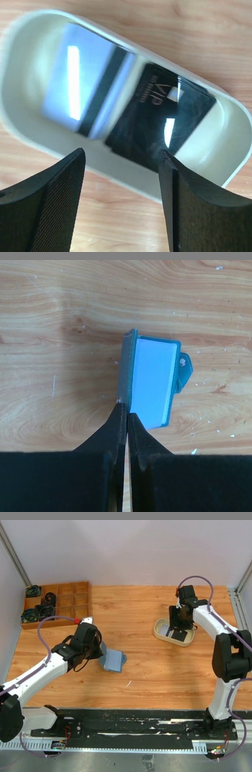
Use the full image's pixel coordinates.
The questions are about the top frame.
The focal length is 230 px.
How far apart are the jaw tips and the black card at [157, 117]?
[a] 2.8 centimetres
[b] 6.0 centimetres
b
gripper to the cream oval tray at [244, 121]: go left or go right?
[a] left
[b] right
b
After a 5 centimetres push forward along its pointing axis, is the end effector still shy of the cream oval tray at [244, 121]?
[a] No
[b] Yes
a
